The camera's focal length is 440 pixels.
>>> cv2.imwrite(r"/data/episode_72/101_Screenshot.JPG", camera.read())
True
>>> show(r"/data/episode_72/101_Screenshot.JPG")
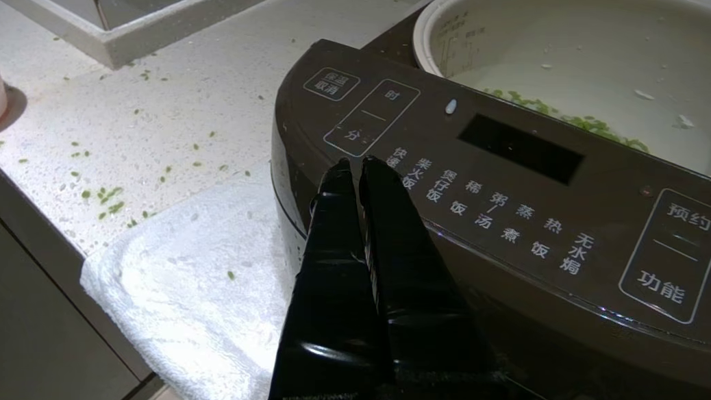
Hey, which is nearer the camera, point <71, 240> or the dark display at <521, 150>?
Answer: dark display at <521, 150>
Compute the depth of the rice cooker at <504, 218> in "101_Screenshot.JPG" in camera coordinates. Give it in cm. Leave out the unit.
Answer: 15.0
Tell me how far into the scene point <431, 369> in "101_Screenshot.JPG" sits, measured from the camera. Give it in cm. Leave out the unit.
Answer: 7.2
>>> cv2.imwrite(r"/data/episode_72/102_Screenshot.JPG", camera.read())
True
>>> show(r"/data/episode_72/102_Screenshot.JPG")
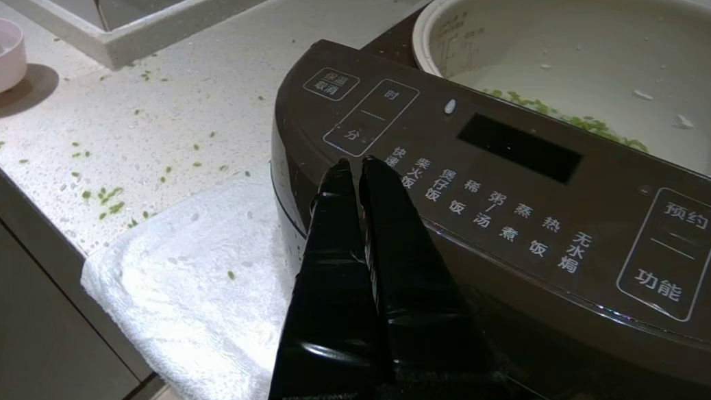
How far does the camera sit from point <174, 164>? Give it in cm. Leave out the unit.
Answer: 44.2
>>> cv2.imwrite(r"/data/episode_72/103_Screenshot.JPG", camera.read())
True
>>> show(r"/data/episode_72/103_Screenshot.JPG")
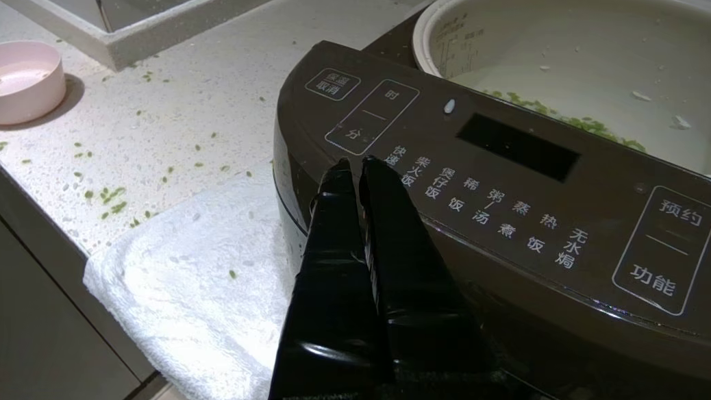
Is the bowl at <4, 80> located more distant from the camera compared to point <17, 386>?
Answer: No.
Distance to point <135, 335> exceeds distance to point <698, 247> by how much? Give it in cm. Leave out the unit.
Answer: 18.0
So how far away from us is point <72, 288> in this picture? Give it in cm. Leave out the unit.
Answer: 70.8
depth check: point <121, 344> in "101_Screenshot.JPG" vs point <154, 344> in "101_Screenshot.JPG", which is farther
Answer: point <121, 344> in "101_Screenshot.JPG"
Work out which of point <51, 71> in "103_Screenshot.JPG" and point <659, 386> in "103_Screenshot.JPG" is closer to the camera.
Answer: point <659, 386> in "103_Screenshot.JPG"
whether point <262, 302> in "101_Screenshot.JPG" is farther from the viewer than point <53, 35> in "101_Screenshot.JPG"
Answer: No.
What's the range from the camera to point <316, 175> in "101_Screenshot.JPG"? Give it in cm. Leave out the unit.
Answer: 16.8
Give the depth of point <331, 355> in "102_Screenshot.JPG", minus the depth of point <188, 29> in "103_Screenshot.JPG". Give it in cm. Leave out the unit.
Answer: -53.7
